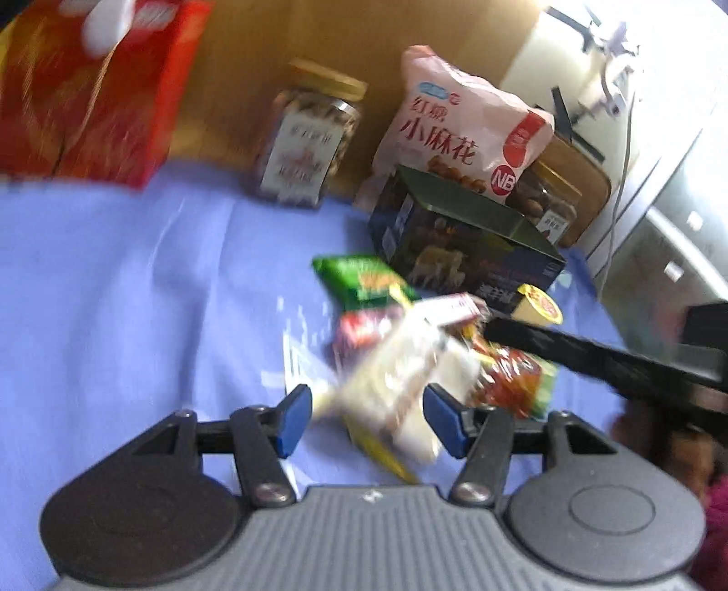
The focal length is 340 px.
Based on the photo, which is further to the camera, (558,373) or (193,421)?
(558,373)

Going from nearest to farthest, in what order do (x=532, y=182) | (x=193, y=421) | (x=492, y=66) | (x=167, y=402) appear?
(x=193, y=421)
(x=167, y=402)
(x=492, y=66)
(x=532, y=182)

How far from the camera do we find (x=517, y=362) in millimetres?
257

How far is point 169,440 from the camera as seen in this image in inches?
3.10

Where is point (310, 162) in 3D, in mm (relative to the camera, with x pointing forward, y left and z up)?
(321, 63, 152)

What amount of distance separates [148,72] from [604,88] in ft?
1.847

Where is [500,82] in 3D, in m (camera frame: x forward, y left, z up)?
(0.378, -0.183, 0.326)

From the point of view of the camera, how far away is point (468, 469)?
2.47 inches

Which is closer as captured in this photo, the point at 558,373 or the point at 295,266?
the point at 295,266

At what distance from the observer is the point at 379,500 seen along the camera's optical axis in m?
0.053

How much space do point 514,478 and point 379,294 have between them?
0.169 metres

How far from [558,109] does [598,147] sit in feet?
0.487

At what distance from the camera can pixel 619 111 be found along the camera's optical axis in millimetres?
359

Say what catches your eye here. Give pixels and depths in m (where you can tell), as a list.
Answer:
- open dark tin box (460,245): 0.305 m
- nut jar (310,145): 0.306 m
- red carton (87,91)
- red-orange packet (508,379): 0.243 m
- blurred white packet (396,387)
- green packet (360,276): 0.267 m

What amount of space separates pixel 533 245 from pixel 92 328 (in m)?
0.458

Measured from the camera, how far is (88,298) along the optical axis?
0.156 metres

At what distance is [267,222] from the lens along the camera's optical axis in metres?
0.308

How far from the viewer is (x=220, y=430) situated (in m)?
0.086
